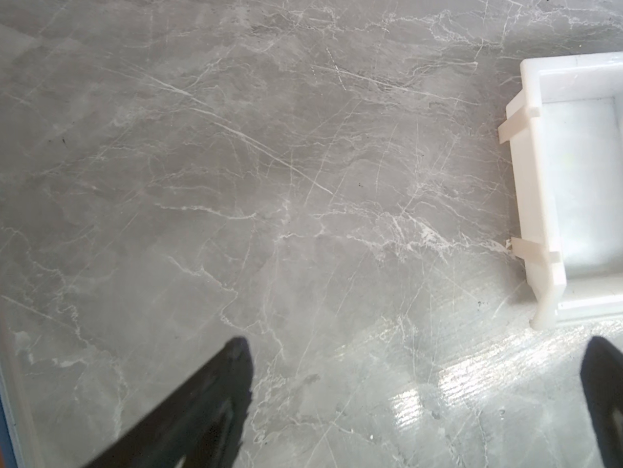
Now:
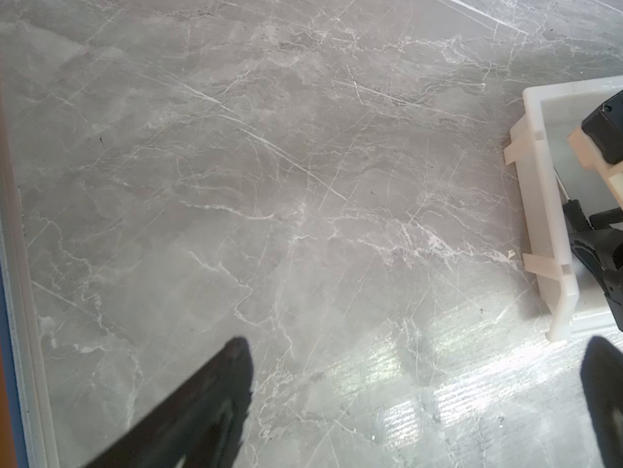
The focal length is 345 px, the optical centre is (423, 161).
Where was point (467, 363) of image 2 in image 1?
[466, 357]
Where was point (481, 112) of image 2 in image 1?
[474, 93]
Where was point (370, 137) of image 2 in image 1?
[355, 125]
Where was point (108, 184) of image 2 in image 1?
[75, 188]
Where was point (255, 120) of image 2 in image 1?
[230, 112]
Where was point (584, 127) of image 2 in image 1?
moved
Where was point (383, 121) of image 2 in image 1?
[369, 108]
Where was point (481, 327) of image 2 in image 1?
[480, 320]
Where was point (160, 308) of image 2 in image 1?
[141, 317]
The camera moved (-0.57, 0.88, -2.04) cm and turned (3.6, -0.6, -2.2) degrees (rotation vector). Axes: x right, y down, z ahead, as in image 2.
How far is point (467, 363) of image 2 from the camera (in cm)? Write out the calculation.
Same point in image 1: (466, 357)
Lens distortion: small, but non-square pixels can throw off triangulation
Estimated depth ≈ 29.1 cm
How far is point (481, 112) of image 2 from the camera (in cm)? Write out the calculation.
Same point in image 1: (474, 93)
Lens distortion: small
Without the rotation = (474, 93) rotated by (-3.6, 0.6, 2.2) degrees = (479, 117)
Shift in y = 117 - 112 = 5 px, too small to triangulate
Estimated depth ≈ 33.2 cm
